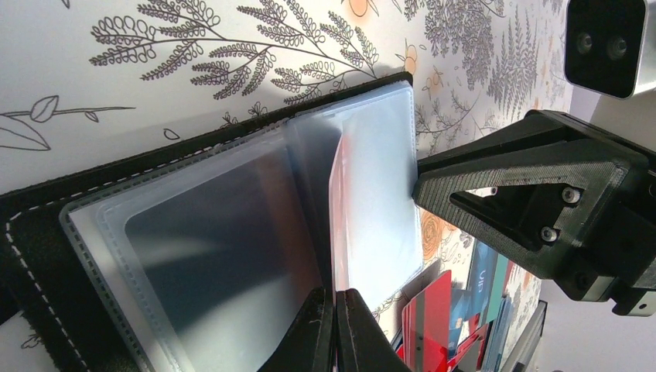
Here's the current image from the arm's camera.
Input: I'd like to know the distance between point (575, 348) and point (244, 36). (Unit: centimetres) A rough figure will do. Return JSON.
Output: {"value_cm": 87}
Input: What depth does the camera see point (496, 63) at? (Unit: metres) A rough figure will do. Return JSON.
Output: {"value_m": 0.26}
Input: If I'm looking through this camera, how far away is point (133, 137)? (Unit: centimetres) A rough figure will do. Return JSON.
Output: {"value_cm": 8}
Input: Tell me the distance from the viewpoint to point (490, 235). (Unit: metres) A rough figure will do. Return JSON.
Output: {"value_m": 0.16}
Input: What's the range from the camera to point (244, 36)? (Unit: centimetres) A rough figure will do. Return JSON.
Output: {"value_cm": 10}
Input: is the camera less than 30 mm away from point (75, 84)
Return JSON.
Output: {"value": false}
